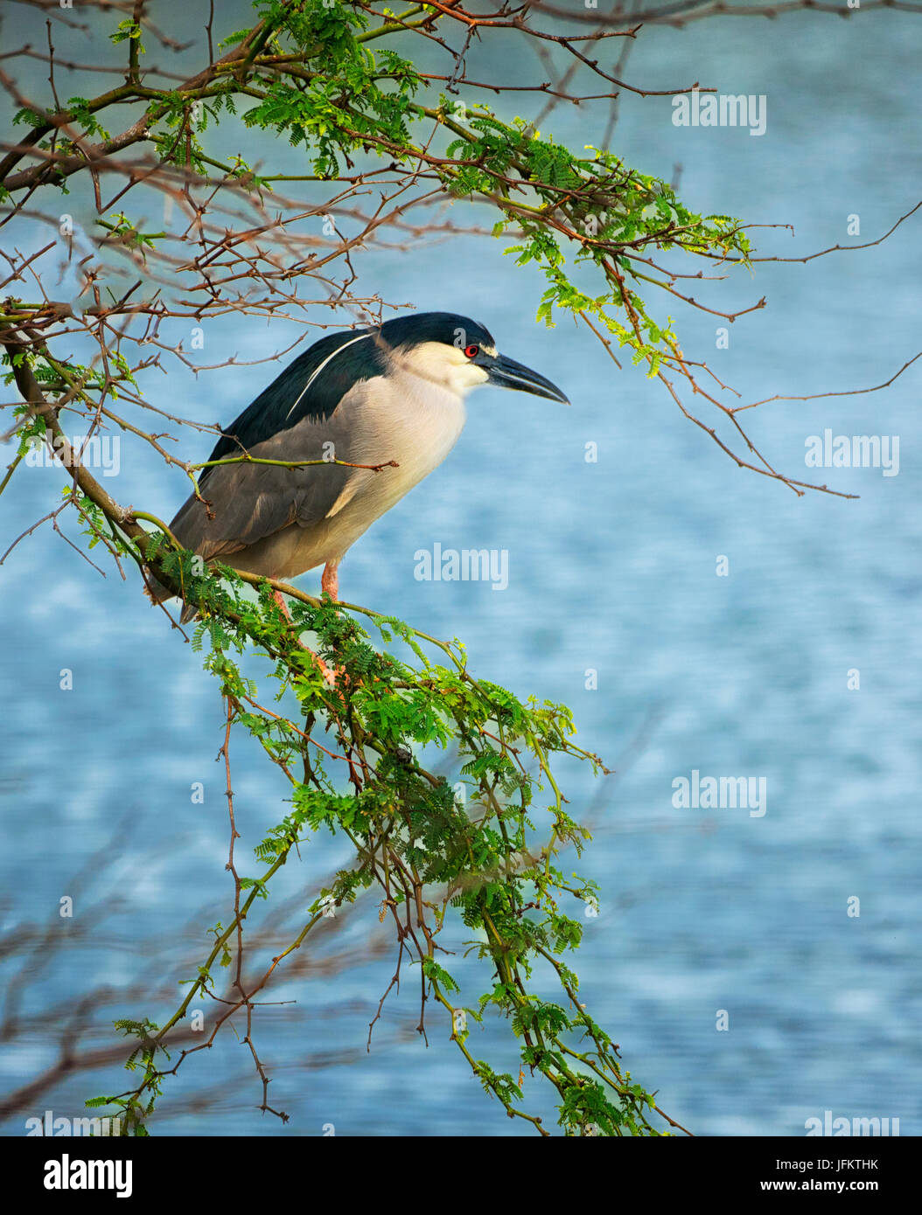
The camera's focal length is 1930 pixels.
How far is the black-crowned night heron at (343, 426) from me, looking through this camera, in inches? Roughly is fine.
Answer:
Looks like 69 in.
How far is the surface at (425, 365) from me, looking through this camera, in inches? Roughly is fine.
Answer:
Looks like 67 in.
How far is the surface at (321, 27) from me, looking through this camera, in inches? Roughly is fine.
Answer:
Looks like 54 in.
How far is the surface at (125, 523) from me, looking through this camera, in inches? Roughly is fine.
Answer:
Looks like 58 in.
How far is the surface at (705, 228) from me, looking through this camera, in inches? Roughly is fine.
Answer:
Looks like 56 in.
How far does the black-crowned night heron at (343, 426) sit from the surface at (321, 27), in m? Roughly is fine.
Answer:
The distance is about 0.44 m.
